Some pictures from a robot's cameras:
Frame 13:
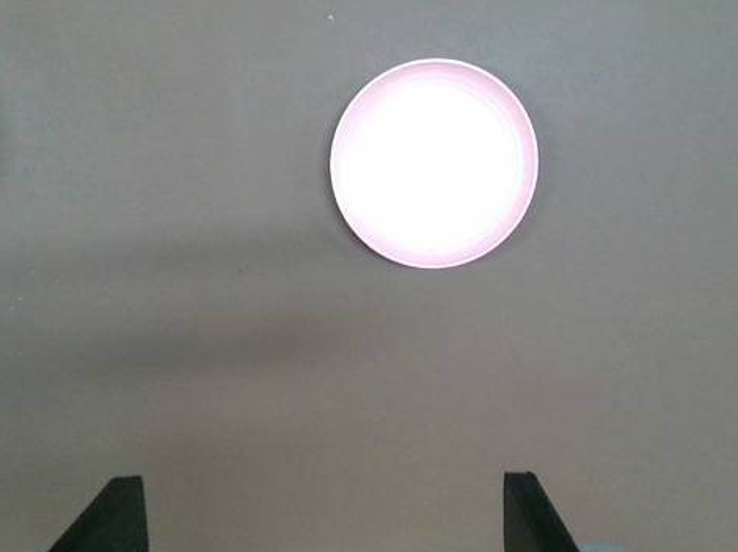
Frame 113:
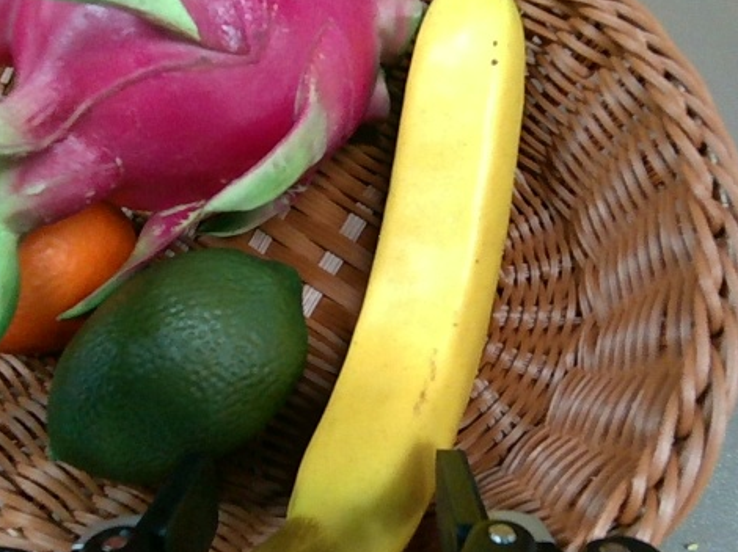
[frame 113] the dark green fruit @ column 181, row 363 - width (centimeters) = 7.9
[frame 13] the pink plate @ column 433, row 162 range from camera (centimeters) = 58.7
